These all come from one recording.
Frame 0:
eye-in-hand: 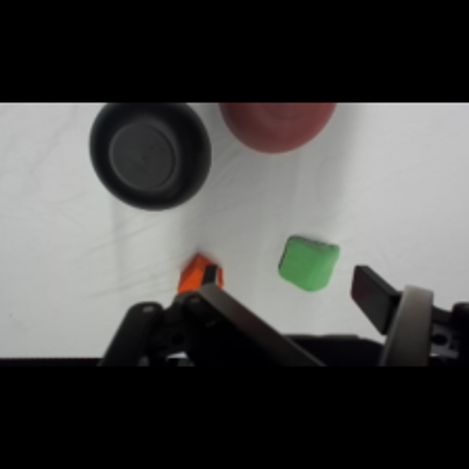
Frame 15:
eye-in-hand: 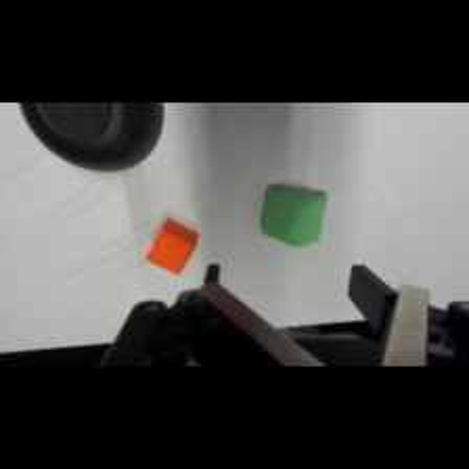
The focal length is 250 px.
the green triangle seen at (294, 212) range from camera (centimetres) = 37.0
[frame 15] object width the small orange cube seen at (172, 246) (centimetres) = 5.1
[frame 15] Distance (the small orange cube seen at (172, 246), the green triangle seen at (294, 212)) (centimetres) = 18.4
